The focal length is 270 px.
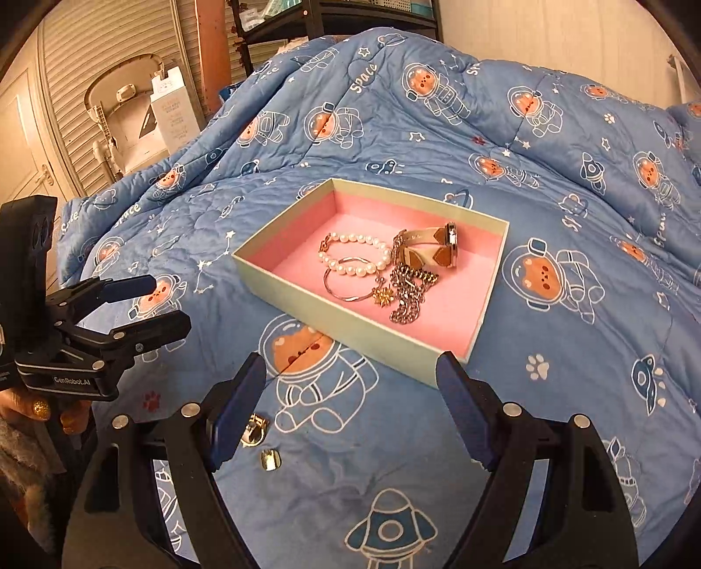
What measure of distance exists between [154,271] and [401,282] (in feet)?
1.03

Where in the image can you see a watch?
[438, 244]

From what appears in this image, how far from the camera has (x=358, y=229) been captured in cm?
29.1

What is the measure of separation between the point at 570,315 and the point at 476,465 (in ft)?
0.49

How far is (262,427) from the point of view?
0.15 meters

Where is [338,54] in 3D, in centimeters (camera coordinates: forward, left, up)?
(35.8, 2.1, 41.2)

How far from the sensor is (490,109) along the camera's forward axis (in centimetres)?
33.0

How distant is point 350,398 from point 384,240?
165 millimetres

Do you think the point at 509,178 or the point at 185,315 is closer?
the point at 185,315

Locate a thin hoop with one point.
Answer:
[345, 280]

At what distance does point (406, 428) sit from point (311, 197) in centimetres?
23.3

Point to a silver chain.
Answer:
[407, 293]

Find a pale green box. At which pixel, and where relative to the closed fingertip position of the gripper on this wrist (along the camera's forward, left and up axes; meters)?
(350, 326), offset (0.040, 0.000, 0.008)

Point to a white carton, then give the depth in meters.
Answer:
(171, 109), 0.510 meters

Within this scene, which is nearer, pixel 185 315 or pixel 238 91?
pixel 185 315

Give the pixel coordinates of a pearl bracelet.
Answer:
(355, 254)

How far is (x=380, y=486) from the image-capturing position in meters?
0.12

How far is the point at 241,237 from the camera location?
12.06 inches

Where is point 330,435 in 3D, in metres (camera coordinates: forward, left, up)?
(0.150, 0.012, -0.096)

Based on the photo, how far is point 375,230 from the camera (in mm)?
287

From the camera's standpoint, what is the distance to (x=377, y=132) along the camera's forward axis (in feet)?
1.34

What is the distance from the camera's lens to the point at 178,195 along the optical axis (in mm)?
449

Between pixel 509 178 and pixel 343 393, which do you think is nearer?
pixel 343 393
